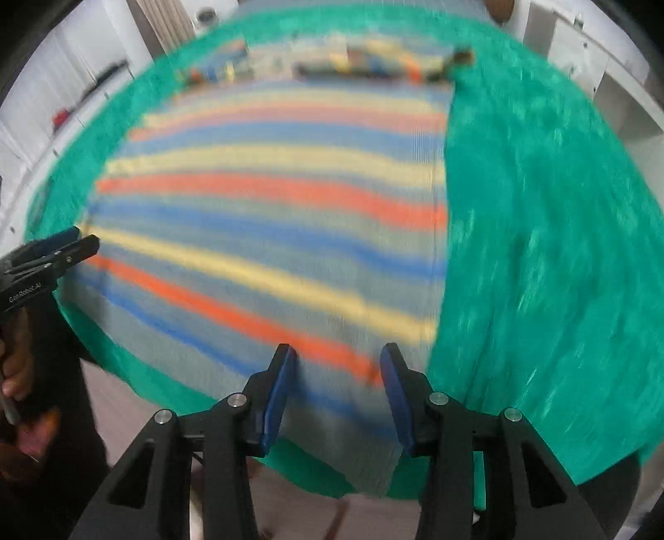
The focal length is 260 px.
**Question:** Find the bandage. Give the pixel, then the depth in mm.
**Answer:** not in this picture

